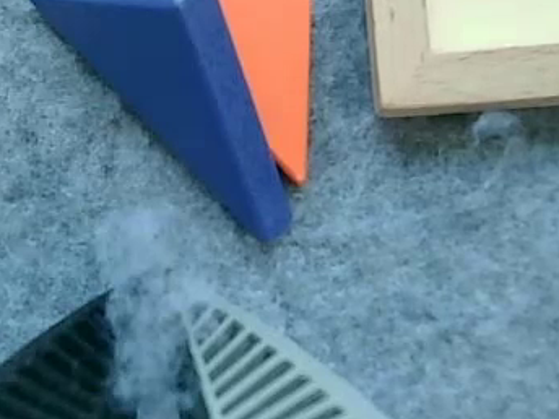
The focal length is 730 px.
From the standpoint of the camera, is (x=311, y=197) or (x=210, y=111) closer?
(x=210, y=111)

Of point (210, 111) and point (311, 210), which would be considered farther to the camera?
point (311, 210)

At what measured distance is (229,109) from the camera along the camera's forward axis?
0.382 feet

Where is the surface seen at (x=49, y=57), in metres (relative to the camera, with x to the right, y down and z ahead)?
(-0.045, -0.030, 0.139)

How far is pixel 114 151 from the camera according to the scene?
0.14 metres

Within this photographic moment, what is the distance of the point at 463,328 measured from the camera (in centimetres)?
13.7

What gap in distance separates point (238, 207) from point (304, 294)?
0.069 feet

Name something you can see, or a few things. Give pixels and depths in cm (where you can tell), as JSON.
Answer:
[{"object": "orange parallelogram", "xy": [238, 28]}, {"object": "dark blue triangle", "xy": [171, 83], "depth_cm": 11.9}]

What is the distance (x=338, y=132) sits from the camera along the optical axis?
0.14 m

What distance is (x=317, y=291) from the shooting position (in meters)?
0.14

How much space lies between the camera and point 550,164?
13.9 cm

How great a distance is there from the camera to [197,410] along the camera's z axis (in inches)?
4.08

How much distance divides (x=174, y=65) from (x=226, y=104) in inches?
0.41

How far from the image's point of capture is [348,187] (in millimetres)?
138

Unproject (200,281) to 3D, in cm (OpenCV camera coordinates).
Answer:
(-1.5, 1.3, 13.6)

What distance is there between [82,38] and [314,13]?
44 millimetres

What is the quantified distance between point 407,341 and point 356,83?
0.158ft
